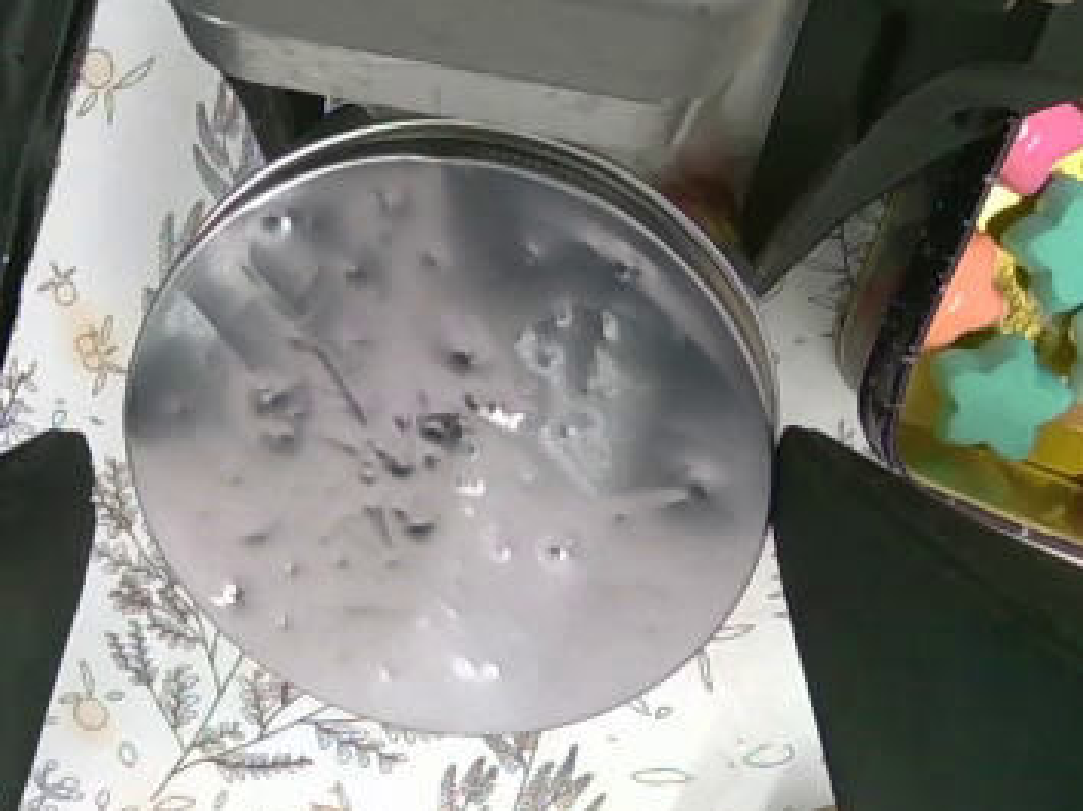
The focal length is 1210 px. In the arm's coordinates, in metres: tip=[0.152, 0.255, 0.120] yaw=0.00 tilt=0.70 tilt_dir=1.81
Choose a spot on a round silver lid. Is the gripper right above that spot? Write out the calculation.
Round silver lid: pixel (451, 384)
Where the gripper would land: (433, 454)
Error right in the image ≈ 0.002 m
Error up in the image ≈ 0.009 m
Image right, in the arm's axes = (cos(yaw), sin(yaw)) = (cos(0.00), sin(0.00)) = (1.000, 0.000)
Image up, in the arm's axes = (-sin(yaw), cos(yaw)) = (0.000, 1.000)
Move = error right · image right + error up · image up = 0.002 · (1.000, 0.000) + 0.009 · (0.000, 1.000) = (0.002, 0.009) m
New position = tip + move = (0.152, 0.255) + (0.002, 0.009) = (0.154, 0.264) m
Distance to move = √(0.002² + 0.009²) = 0.009 m
Lined up (within 0.02 m)? 0.009 < 0.02, so yes
